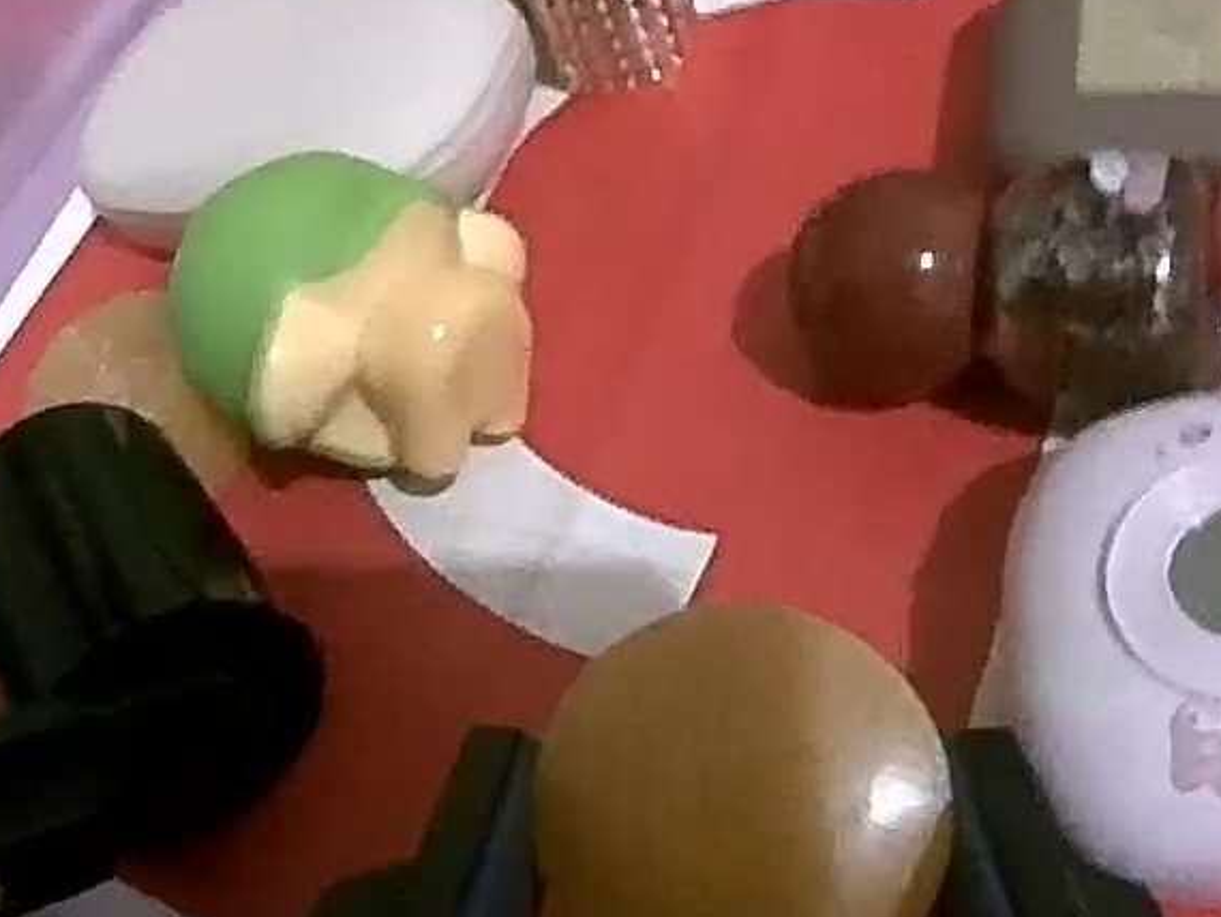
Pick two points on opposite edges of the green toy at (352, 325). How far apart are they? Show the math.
Real size ≈ 3.5 cm
Edges: (319, 455), (393, 173)
Apparent size = √((393 − 319)² + (455 − 173)²) = 292 px
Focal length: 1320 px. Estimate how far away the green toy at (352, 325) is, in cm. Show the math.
Distance = focal length × real size ÷ apparent size = 1320 × 3.5 ÷ 292 = 15.8 cm
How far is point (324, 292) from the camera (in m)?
0.145
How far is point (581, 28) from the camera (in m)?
0.192
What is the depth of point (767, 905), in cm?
10.7
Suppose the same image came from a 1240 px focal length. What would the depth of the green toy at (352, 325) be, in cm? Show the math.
Distance = focal length × real size ÷ apparent size = 1240 × 3.5 ÷ 292 = 14.9 cm
